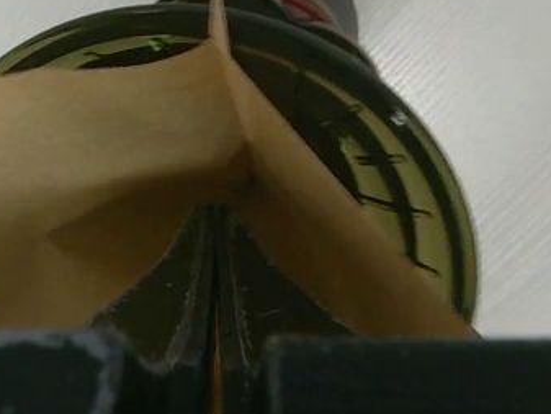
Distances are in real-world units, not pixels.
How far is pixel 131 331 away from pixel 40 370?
0.146ft

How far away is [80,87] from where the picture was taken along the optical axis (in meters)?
0.111

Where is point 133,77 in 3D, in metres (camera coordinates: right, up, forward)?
(-0.025, 0.023, 0.111)

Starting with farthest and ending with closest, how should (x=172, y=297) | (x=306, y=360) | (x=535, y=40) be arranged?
(x=535, y=40) > (x=172, y=297) > (x=306, y=360)

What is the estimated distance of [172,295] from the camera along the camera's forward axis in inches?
3.56

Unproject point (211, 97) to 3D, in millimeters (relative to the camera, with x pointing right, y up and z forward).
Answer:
(-12, 20, 117)

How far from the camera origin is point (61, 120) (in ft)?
0.378

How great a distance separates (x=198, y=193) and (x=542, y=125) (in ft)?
0.765

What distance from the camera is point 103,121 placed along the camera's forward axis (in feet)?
0.386

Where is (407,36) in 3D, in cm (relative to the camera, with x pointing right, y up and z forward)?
(6.2, 8.0, 30.0)

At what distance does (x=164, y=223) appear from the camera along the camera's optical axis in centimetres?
14.1

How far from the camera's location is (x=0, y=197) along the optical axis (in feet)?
0.394

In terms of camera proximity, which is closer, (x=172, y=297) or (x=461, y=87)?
(x=172, y=297)

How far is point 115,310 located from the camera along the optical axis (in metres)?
0.085

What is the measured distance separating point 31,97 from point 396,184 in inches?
2.71

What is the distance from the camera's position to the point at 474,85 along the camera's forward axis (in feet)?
1.015

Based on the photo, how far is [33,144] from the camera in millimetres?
117

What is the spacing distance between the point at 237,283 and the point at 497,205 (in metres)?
0.269

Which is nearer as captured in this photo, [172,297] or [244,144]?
[172,297]

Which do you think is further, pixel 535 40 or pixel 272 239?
pixel 535 40

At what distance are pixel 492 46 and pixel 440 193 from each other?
0.692ft

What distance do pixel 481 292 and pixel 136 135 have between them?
0.281 meters

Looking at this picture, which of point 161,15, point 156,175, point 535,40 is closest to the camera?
point 161,15
